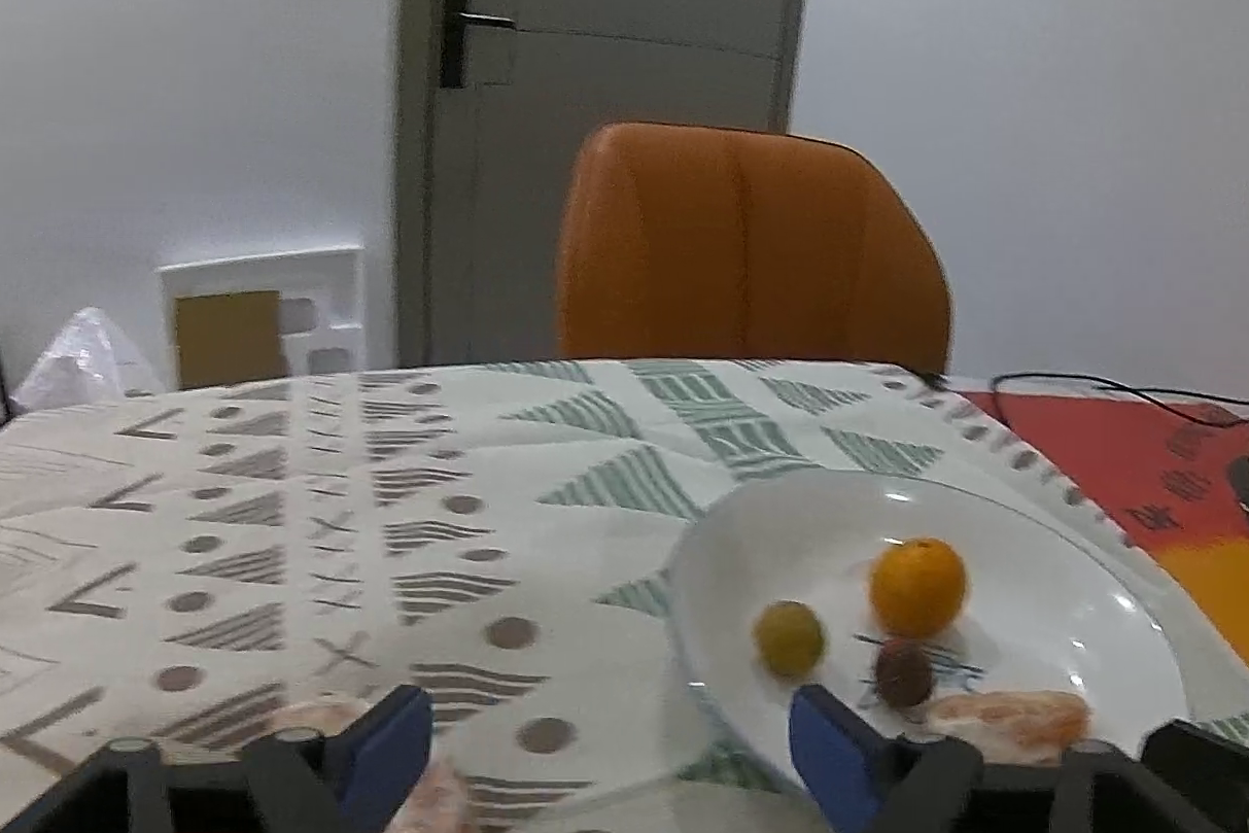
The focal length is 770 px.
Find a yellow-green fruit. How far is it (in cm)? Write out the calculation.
Pixel: (788, 638)
Opposite edges: (756, 618), (820, 664)
Size in the image = √((820 − 756)² + (664 − 618)²) = 79 px
Actual size ≈ 2.9 cm
Distance = focal length × actual size / size in the image = 770 × 2.9 / 79 = 28.3 cm
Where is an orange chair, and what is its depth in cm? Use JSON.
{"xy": [749, 240], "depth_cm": 78.8}
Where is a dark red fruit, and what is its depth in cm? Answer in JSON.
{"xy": [902, 672], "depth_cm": 24.8}
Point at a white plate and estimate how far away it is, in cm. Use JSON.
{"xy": [1125, 622], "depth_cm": 26.7}
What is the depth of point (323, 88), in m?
1.315
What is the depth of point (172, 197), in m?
1.330
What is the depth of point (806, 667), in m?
0.266
